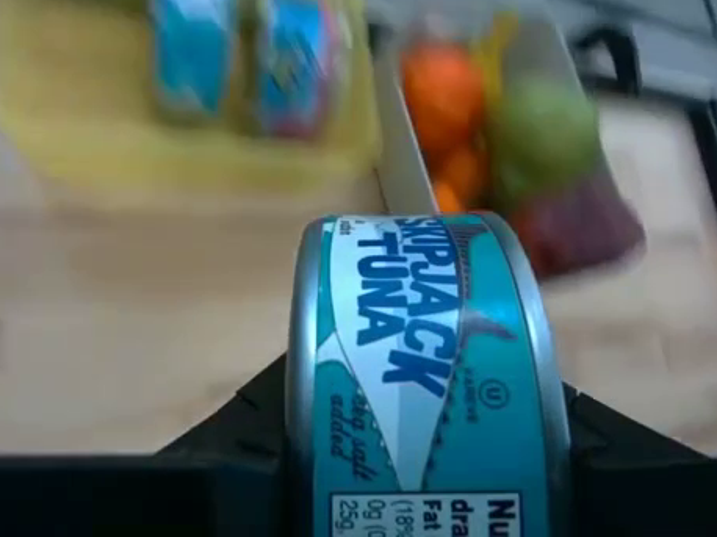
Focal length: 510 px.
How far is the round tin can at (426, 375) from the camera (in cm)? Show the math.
Real span ~ 3.2 cm
Edges: (287, 375), (558, 375)
Span in the image = 558 - 287 = 271 px
Distance from the camera = focal length * real span / span in the image = 510 * 3.2 / 271 = 6.0 cm
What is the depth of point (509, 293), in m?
0.066
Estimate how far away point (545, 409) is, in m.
0.057
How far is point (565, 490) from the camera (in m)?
0.061
